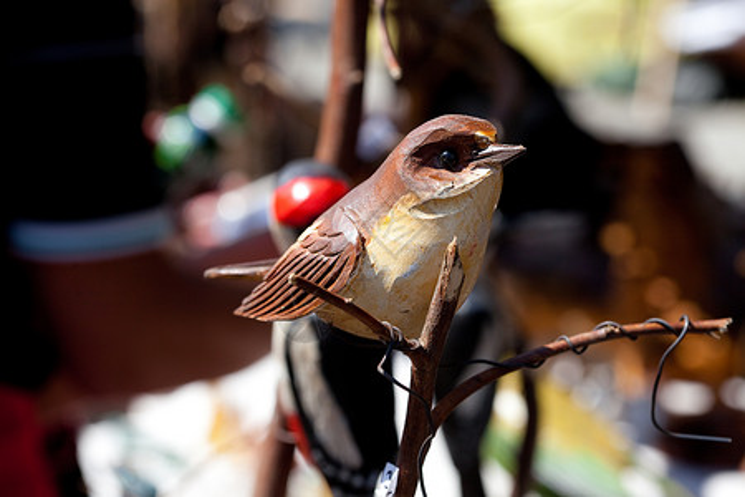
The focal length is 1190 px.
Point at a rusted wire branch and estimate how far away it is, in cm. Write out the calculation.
Position in the image: (562, 348)
Opposite edges: (432, 411), (730, 318)
Apparent size = sqrt((730 - 432)^2 + (411 - 318)^2) = 312 px
True size: about 10.0 cm
Depth = focal length * true size / apparent size = 1190 * 10.0 / 312 = 38.1 cm
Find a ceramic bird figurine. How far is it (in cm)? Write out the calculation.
Position in the image: (394, 231)
Opposite edges: (265, 320), (507, 144)
Apparent size = sqrt((507 - 265)^2 + (320 - 144)^2) = 299 px
True size: about 9.5 cm
Depth = focal length * true size / apparent size = 1190 * 9.5 / 299 = 37.8 cm
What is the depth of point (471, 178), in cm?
36.8
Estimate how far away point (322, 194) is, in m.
0.450
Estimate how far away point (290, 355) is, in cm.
48.1
